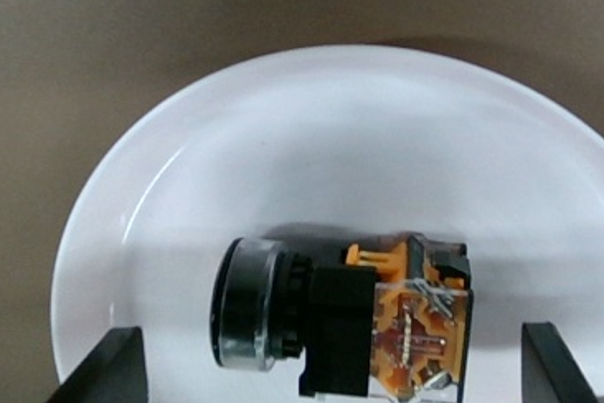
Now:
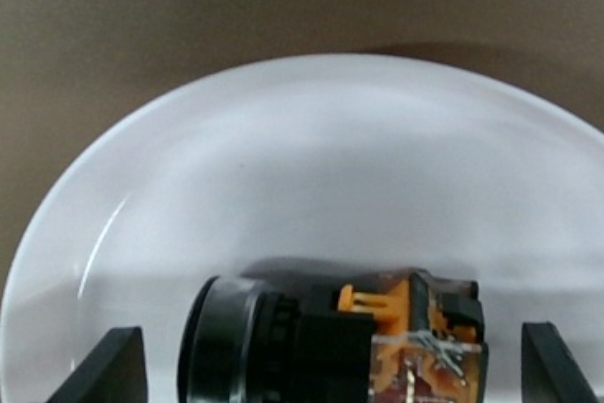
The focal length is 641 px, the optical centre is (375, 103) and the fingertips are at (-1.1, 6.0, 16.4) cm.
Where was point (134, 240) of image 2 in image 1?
[168, 210]
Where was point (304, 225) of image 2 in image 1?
[316, 194]
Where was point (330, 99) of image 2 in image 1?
[340, 86]
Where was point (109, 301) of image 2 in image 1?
[146, 263]
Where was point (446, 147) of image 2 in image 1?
[441, 128]
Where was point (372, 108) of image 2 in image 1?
[376, 92]
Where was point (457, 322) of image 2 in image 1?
[448, 275]
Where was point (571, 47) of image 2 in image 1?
[546, 40]
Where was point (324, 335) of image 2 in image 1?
[334, 285]
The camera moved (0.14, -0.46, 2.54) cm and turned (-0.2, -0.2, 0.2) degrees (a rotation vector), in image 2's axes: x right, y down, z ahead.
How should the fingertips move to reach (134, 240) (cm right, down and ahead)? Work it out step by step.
Same point in image 1: (168, 210)
Lens distortion: small
Corrected for the turn = (168, 210) rotated by (0.2, 0.2, -0.2) degrees = (171, 208)
Disparity in x = 171 − 134 = 37 px
Pixels from centre = 171 − 375 = -204 px
Depth = (focal length × move right − pixels from centre × move ahead) / disparity = (641 × 0.14 − (-204) × 2.54) / 37 = (89.74 − (-518.16)) / 37 = 607.9 / 37 = 16.4 cm
Right of the camera = (x − centre x) × depth / focal length = (134 − 375) × 16.4 / 641 = -6.2 cm
Down from the camera = (y − centre y) × depth / focal length = (240 − 103) × 16.4 / 641 = 3.5 cm
Offset = (right, down, depth) − fingertips = (-6.2, 3.5, 16.4) − (-1.1, 6.0, 16.4) = (-5.1, -2.5, 0.0) cm
Is that point where the fingertips would close? no
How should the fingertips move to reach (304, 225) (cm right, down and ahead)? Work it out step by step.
Same point in image 1: (316, 194)
Lens distortion: small
Corrected for the turn = (316, 194) rotated by (0.2, 0.2, -0.2) degrees = (319, 192)
Disparity in y = 192 − 225 = -33 px
Pixels from centre = 192 − 103 = 89 px
Depth = (focal length × move down − pixels from centre × move ahead) / disparity = (641 × (-0.46) − 89 × 2.54) / (-33) = (-294.86 − 226.06) / (-33) = -520.92 / (-33) = 15.8 cm
Right of the camera = (x − centre x) × depth / focal length = (304 − 375) × 15.8 / 641 = -1.8 cm
Down from the camera = (y − centre y) × depth / focal length = (225 − 103) × 15.8 / 641 = 3.0 cm
Offset = (right, down, depth) − fingertips = (-1.8, 3.0, 15.8) − (-1.1, 6.0, 16.4) = (-0.7, -3.0, -0.6) cm
Is that point where the fingertips would close? no
